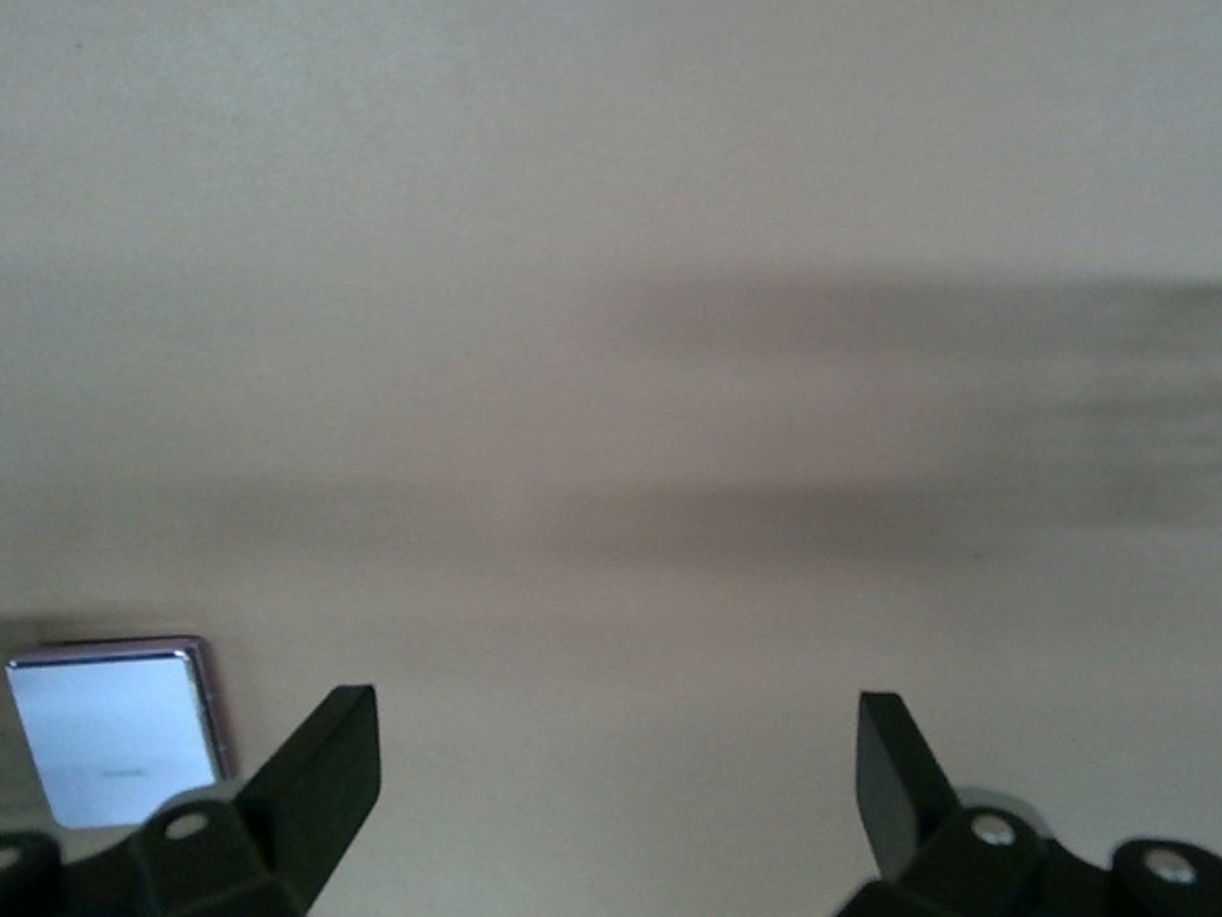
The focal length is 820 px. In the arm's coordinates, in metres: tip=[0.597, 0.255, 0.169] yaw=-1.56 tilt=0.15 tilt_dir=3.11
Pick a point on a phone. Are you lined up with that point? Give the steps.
Phone: at (119, 717)
Where the gripper would land: (650, 451)
Gap right in the image ≈ -0.229 m
Gap up in the image ≈ -0.112 m
Image right, in the arm's axes = (cos(yaw), sin(yaw)) = (cos(-1.56), sin(-1.56)) = (0.011, -1.000)
Image up, in the arm's axes = (-sin(yaw), cos(yaw)) = (1.000, 0.011)
Move = gap right · image right + gap up · image up = -0.229 · (0.011, -1.000) + (-0.112) · (1.000, 0.011) = (-0.115, 0.228) m
Target = tip + move = (0.597, 0.255) + (-0.115, 0.228) = (0.482, 0.483) m
Distance to move = √((-0.115)² + 0.228²) = 0.255 m
Lined up (within 0.02 m)? 0.255 ≥ 0.02, so no
